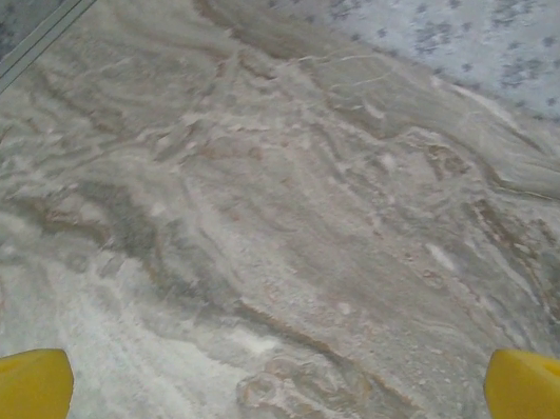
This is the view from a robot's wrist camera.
Is the spot at pixel 101,378 at less than 20 cm from the camera?
Answer: no
Can you tell how far the spot at pixel 121,267 is from the camera in centimeters? No need to be exact.
Answer: 32
Order the spot at pixel 123,232 and the spot at pixel 508,183 by distance to the camera: which is closest?
Answer: spot at pixel 123,232
hey which is further back, the spot at pixel 380,55 or the spot at pixel 171,267
Answer: spot at pixel 380,55
What depth does the camera see the spot at pixel 540,26 at in centimeters? No need to be exact.
Answer: 46
